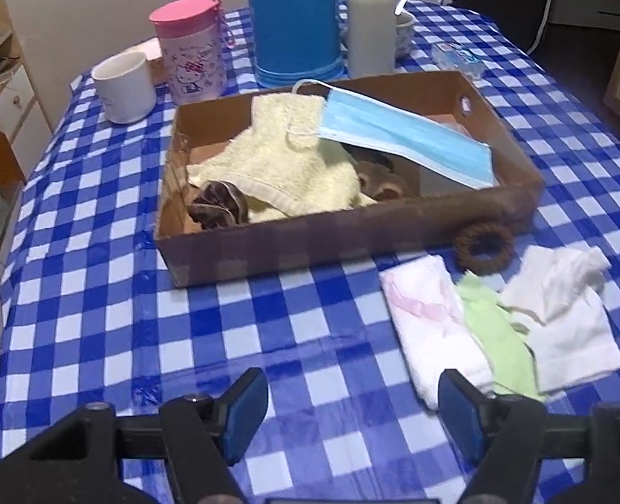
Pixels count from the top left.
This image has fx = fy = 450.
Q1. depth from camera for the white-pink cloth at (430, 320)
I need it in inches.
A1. The depth is 13.0 in.

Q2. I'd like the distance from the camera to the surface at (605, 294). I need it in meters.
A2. Its depth is about 0.349 m.

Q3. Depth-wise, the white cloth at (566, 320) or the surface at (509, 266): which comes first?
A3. The white cloth at (566, 320).

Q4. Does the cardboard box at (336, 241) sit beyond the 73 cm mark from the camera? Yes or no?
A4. no

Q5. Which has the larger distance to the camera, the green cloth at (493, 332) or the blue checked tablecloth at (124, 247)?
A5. It would be the blue checked tablecloth.

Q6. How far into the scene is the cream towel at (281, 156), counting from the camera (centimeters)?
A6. The depth is 41.2 cm.

